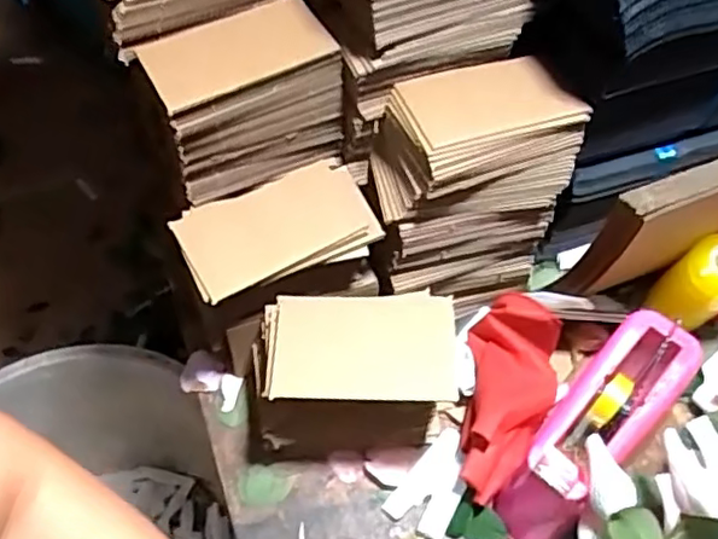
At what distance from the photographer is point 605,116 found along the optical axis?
0.575 meters

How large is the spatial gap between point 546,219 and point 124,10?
383 millimetres

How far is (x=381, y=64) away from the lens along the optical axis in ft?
1.789

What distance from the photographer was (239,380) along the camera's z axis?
0.663 meters

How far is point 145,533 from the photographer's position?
36.9 cm

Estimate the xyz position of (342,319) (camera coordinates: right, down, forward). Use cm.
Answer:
(-1.4, 4.2, 59.9)

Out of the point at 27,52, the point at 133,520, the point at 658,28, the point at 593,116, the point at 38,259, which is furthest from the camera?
the point at 27,52

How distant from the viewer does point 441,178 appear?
537 mm

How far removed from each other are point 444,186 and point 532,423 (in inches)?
8.90

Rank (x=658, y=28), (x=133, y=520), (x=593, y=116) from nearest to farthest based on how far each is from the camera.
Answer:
(x=133, y=520) → (x=658, y=28) → (x=593, y=116)

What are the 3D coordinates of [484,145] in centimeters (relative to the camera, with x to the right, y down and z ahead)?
(9.4, -9.3, 52.8)

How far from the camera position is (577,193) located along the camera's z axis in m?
0.637

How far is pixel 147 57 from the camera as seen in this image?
1.800 ft

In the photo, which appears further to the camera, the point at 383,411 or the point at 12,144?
the point at 12,144

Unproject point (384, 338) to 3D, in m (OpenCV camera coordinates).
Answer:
(0.021, 0.058, 0.591)

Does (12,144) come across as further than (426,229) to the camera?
Yes

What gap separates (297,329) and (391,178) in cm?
14.9

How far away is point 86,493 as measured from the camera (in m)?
0.364

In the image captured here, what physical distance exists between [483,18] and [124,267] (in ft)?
4.429

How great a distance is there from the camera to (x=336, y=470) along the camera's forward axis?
620 mm

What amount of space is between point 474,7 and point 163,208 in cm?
136.5

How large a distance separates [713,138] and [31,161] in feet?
6.598

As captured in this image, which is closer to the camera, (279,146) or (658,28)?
(658,28)
